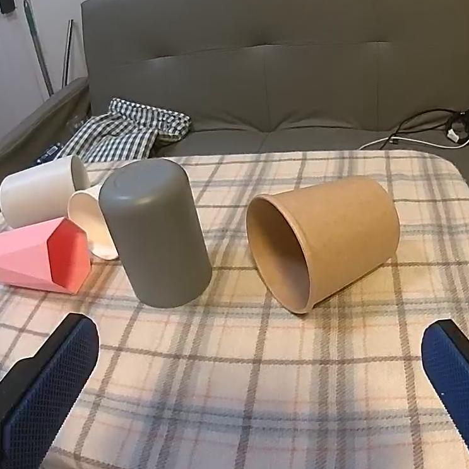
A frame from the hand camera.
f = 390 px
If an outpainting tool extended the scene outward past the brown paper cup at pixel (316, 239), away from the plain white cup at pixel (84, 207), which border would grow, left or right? right
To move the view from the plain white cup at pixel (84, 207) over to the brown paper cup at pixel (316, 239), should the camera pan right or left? right
